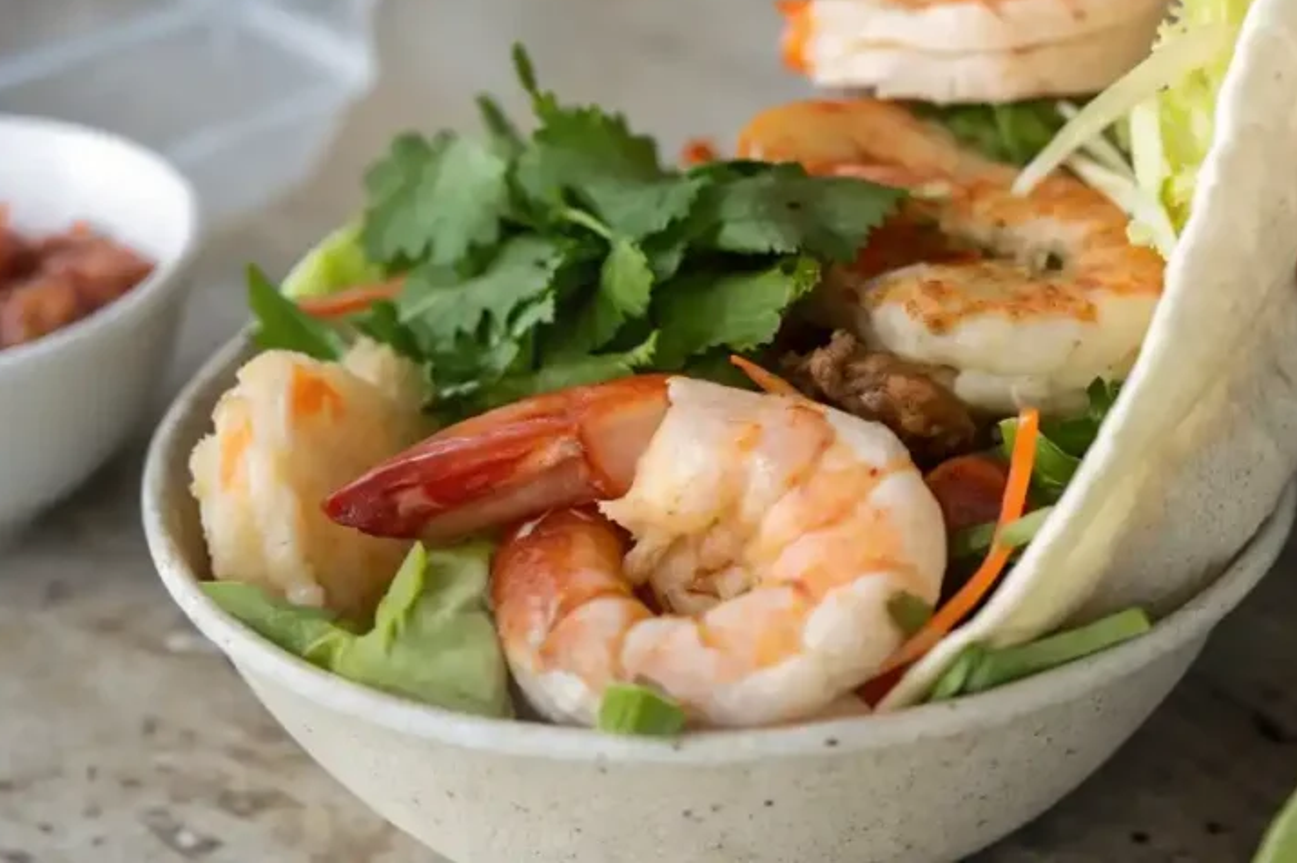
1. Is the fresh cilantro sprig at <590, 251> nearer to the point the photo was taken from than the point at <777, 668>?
No.
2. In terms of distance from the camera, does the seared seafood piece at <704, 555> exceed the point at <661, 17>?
No.
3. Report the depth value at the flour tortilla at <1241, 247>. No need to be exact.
34 cm.
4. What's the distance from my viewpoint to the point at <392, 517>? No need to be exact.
35 cm.
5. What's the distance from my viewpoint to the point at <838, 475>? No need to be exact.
34 cm.
